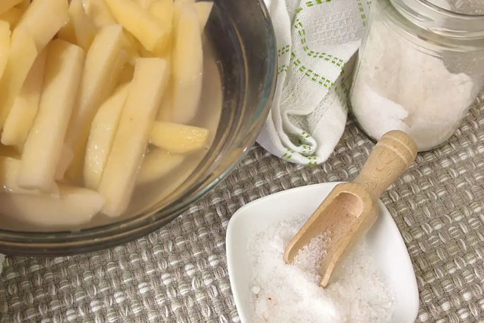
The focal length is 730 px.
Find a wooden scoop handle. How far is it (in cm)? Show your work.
Position in the image: (387, 162)
Edges: (367, 189), (407, 135)
Size in the image = sqrt((407 - 367)^2 + (189 - 135)^2) = 67 px
True size: about 3.4 cm
Distance = focal length * true size / size in the image = 730 * 3.4 / 67 = 37.0 cm
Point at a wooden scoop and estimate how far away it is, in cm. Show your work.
Position in the image: (355, 203)
Edges: (289, 262), (407, 136)
Size in the image = sqrt((407 - 289)^2 + (262 - 136)^2) = 173 px
True size: about 8.5 cm
Distance = focal length * true size / size in the image = 730 * 8.5 / 173 = 35.9 cm
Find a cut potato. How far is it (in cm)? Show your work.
Position in the image: (133, 134)
Edges: (108, 215), (155, 58)
Size in the image = sqrt((155 - 108)^2 + (215 - 58)^2) = 164 px
True size: about 7.5 cm
Distance = focal length * true size / size in the image = 730 * 7.5 / 164 = 33.4 cm
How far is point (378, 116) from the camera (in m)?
0.398
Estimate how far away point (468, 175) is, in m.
0.403
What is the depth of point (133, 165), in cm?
33.1
